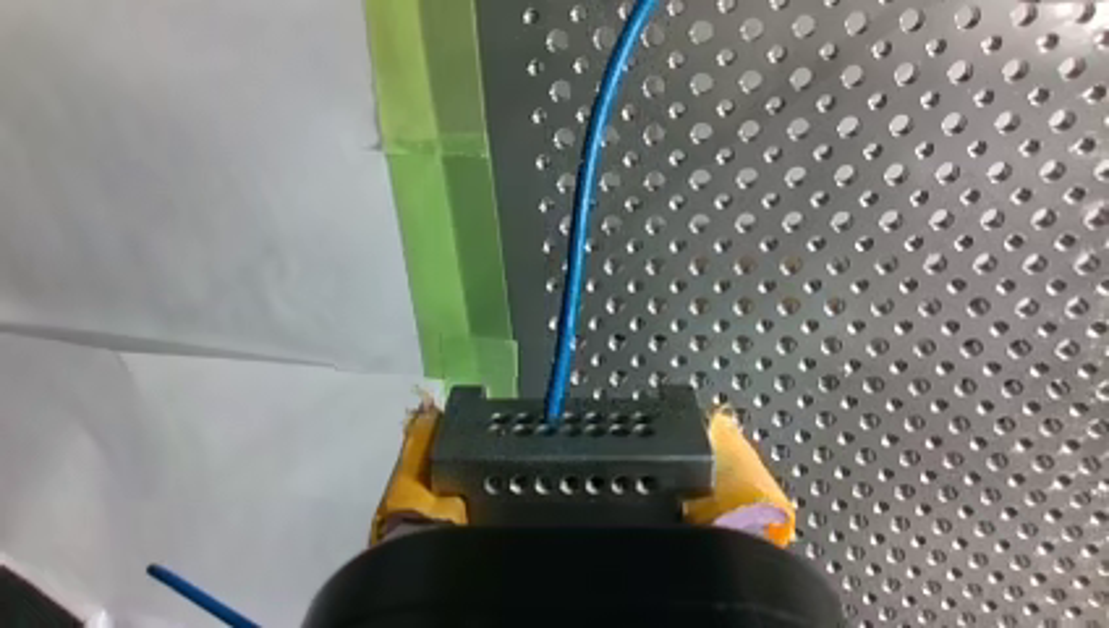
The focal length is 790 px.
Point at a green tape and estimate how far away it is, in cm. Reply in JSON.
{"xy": [422, 30], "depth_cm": 34.2}
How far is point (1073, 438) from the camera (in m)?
0.369
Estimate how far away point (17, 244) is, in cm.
43.8
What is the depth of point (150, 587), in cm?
56.0
